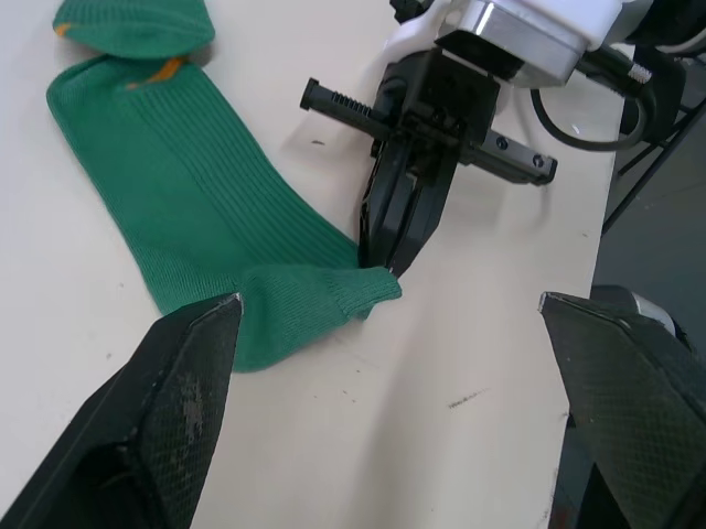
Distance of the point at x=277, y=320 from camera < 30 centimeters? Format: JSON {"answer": true}
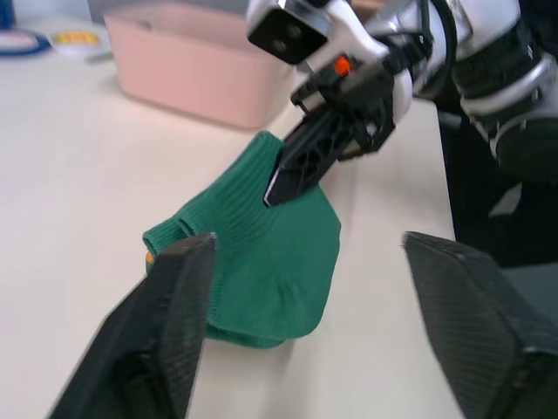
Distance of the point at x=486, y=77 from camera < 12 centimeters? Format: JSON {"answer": false}
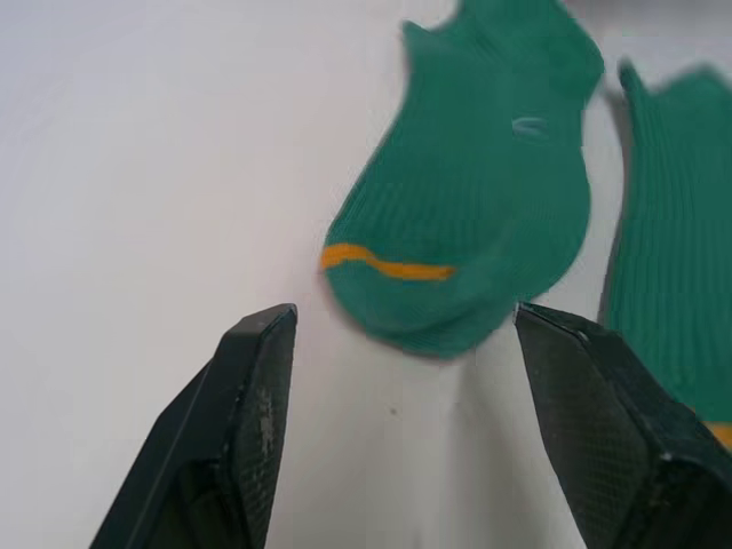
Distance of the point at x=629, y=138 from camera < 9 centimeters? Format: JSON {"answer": false}
